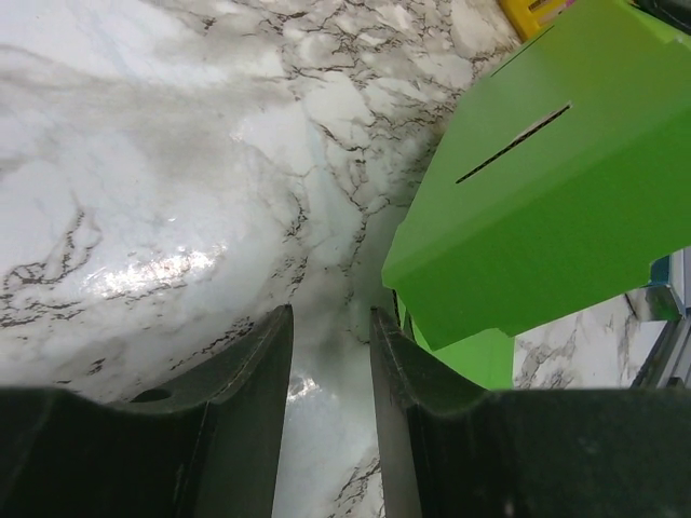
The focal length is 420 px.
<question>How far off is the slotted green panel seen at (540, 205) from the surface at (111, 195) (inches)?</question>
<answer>4.7 in</answer>
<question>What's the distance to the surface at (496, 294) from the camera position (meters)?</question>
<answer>0.115 m</answer>
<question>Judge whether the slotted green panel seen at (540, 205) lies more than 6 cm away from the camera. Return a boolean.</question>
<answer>True</answer>
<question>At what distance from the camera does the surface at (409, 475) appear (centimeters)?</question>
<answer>6.0 cm</answer>
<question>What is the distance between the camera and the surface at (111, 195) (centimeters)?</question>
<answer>12.6 cm</answer>
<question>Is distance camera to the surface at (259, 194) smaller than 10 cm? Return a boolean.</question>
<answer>False</answer>
